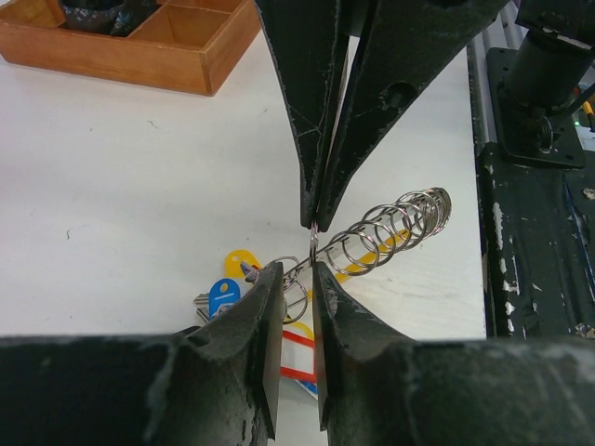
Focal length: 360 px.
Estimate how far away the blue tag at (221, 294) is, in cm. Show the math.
Real size ≈ 2.2 cm
Endpoints: (208, 304), (237, 284)
Size in pixels = √((237 - 208)² + (304 - 284)²) = 35 px
Distance = focal length × real size / size in pixels = 360 × 2.2 / 35 = 22.6 cm
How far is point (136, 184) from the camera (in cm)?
30.5
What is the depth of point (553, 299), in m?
0.244
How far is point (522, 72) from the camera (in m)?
0.340
